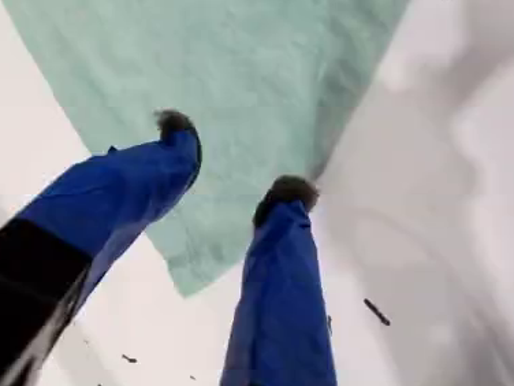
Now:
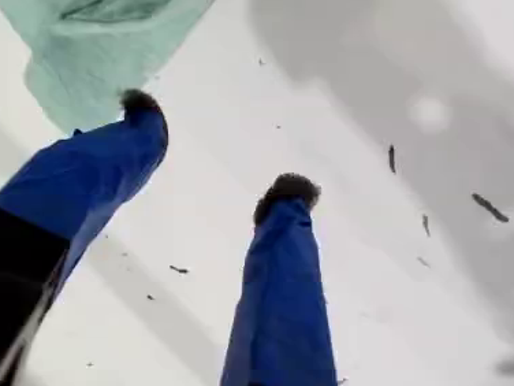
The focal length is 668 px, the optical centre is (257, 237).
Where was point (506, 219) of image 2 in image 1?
[388, 323]
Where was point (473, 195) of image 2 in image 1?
[365, 299]
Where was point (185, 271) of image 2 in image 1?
[134, 361]
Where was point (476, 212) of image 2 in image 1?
[369, 319]
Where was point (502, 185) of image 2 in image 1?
[388, 298]
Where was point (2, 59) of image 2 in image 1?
[29, 169]
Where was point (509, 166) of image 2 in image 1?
[393, 283]
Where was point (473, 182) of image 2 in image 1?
[368, 294]
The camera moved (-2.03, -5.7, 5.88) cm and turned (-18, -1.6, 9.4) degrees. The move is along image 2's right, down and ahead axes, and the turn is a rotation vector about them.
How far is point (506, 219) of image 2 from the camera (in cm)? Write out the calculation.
Match in image 1: (388, 323)
Lens distortion: small
Corrected for the turn = (388, 323) rotated by (18, 1.6, -9.4) degrees = (405, 87)
Shift in y = 87 − 219 = -132 px
Pixels from centre = 87 − 237 = -150 px
Depth = (focal length × move down − pixels from centre × move ahead) / shift = (668 × (-5.7) − (-150) × 5.88) / (-132) = (-3807.6 − (-882)) / (-132) = -2925.6 / (-132) = 22.2 cm
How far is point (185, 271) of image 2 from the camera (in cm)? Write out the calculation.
Match in image 1: (134, 361)
Lens distortion: small
Corrected for the turn = (134, 361) rotated by (18, 1.6, -9.4) degrees = (159, 167)
Shift in y = 167 − 271 = -104 px
Pixels from centre = 167 − 237 = -70 px
Depth = (focal length × move down − pixels from centre × move ahead) / shift = (668 × (-5.7) − (-70) × 5.88) / (-104) = (-3807.6 − (-411.6)) / (-104) = -3396 / (-104) = 32.7 cm
